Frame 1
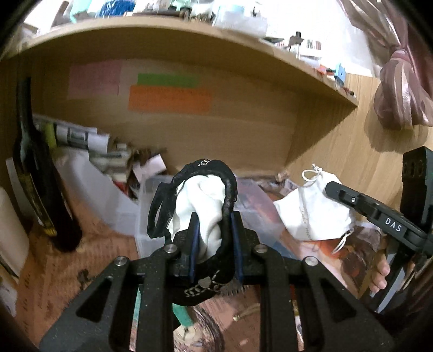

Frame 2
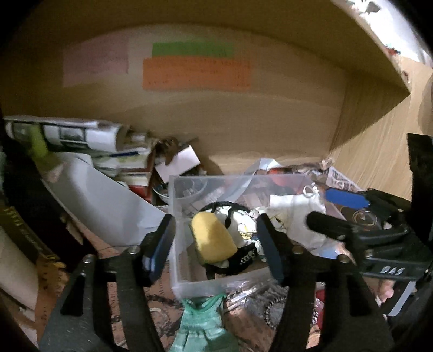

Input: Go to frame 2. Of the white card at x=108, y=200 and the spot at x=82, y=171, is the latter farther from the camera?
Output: no
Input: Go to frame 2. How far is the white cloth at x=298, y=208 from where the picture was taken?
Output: 9.5 in from the camera.
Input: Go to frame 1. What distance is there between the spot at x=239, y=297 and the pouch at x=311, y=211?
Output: It comes to 6.3 in.
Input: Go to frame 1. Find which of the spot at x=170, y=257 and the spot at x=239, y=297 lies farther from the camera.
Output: Probably the spot at x=239, y=297.
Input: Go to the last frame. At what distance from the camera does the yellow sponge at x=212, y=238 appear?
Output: Depth: 7.1 in.
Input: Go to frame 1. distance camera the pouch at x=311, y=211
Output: Roughly 7.0 in.
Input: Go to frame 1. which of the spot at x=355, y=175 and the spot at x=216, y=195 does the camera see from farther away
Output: My answer is the spot at x=355, y=175.
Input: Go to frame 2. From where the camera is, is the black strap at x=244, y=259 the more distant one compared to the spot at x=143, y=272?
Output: yes
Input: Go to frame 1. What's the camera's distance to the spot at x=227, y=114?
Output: It's roughly 16.9 in from the lens.
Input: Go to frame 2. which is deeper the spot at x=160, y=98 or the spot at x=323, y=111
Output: I'd go with the spot at x=323, y=111.
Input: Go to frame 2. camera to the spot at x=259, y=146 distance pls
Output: It's roughly 15.2 in from the lens.
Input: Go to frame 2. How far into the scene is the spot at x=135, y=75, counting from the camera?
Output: It's about 9.1 in away.
